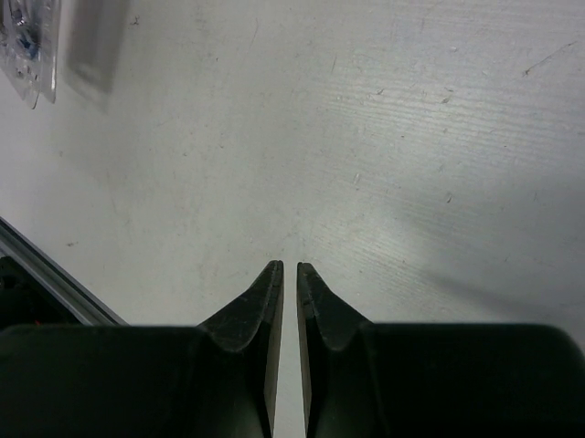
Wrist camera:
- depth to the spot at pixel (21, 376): 3cm.
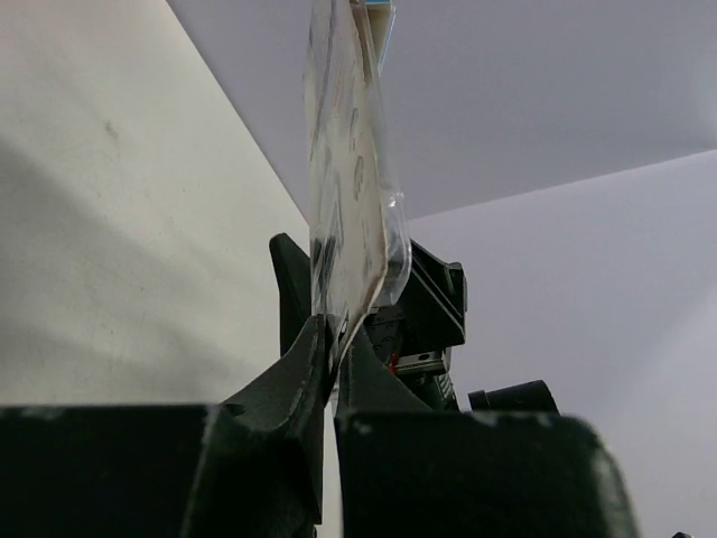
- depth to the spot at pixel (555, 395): 82cm.
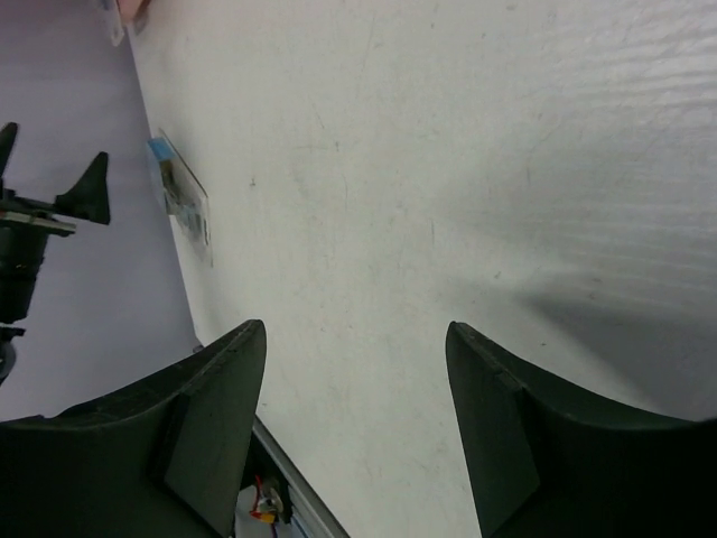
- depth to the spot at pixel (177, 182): 56cm.
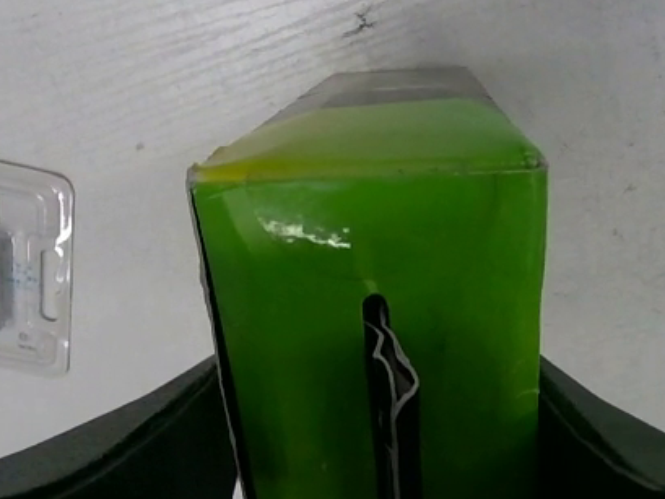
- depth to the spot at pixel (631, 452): 8cm.
